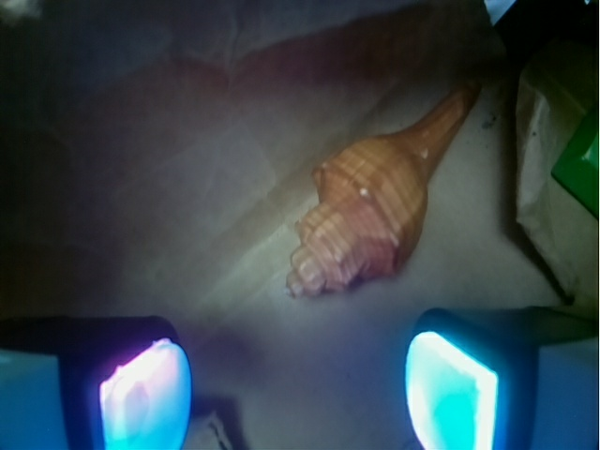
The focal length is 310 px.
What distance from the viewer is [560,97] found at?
0.284ft

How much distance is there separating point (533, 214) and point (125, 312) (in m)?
0.12

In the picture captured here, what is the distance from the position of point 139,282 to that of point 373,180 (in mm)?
72

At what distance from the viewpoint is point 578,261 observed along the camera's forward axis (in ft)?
0.26

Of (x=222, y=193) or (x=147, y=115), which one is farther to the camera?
(x=222, y=193)

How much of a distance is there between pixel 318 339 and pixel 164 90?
0.08 meters

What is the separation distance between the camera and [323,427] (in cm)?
8.5

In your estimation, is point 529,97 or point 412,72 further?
point 412,72

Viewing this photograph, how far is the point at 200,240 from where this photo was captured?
0.308 feet

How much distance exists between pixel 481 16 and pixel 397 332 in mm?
98

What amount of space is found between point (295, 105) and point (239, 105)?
17 mm

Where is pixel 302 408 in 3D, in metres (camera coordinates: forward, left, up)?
(0.087, -0.005, -0.051)

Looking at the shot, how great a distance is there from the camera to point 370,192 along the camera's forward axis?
0.07 meters

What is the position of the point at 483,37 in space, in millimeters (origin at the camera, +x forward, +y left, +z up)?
(89, -61, 59)

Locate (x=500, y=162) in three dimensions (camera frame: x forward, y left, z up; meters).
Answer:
(0.091, -0.066, 0.021)

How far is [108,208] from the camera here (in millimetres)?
75

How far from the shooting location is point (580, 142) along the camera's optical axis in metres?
0.08

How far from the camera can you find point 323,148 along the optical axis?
95mm

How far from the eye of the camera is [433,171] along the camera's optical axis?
9.2 centimetres

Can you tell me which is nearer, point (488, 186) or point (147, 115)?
point (147, 115)

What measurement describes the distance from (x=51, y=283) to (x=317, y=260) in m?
0.07
